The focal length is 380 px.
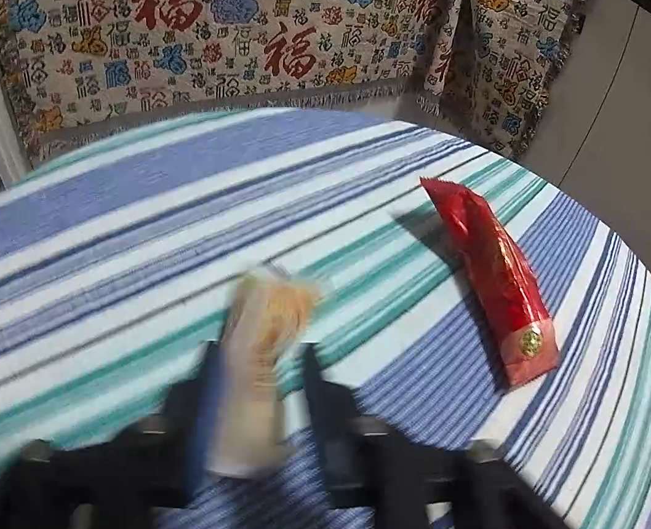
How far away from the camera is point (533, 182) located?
30.9cm

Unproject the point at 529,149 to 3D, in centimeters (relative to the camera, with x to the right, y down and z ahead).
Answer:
(50.7, -26.6, 79.6)

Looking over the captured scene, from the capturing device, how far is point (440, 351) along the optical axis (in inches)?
6.74

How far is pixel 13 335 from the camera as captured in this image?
12.5 centimetres

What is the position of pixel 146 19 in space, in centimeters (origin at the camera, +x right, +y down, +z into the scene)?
(-27.2, -39.7, 46.5)

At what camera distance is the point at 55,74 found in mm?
440

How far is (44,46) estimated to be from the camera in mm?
393

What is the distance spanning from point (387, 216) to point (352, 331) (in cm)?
8.6

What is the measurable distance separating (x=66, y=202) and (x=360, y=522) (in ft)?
0.727

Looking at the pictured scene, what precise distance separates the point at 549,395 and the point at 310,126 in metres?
0.247

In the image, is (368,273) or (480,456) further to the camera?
(368,273)

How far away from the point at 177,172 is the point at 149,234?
0.055m

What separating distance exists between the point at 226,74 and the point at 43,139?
1.187 feet

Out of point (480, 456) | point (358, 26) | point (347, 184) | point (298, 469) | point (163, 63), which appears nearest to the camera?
point (480, 456)

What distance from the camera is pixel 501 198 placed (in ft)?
0.897

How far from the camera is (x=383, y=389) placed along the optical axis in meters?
0.153

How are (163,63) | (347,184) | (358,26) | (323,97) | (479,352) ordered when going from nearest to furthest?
(479,352) → (347,184) → (163,63) → (358,26) → (323,97)

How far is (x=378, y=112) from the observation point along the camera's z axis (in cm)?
92.7

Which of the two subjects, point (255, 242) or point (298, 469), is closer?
point (298, 469)

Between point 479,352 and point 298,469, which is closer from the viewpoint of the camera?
point 298,469

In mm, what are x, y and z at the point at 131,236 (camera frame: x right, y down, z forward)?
(-99, -14, 177)

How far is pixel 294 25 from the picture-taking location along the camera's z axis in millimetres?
619

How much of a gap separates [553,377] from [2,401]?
0.264 m
